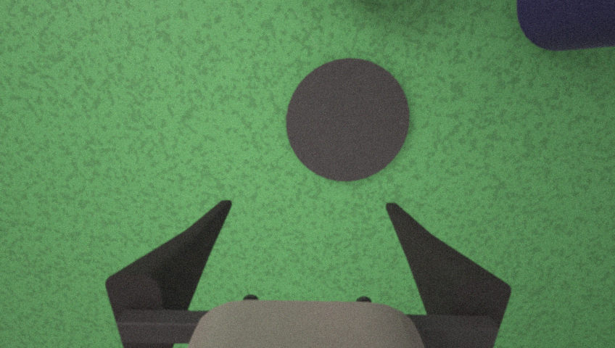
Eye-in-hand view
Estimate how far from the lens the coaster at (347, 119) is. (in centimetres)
around 22.9 centimetres
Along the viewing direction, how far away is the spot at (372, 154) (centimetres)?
around 23.8 centimetres
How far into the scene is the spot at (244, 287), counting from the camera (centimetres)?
around 29.0 centimetres
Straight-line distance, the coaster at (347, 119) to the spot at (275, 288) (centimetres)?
around 18.0 centimetres
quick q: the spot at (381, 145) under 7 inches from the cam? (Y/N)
N
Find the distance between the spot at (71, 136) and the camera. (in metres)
around 0.242 metres
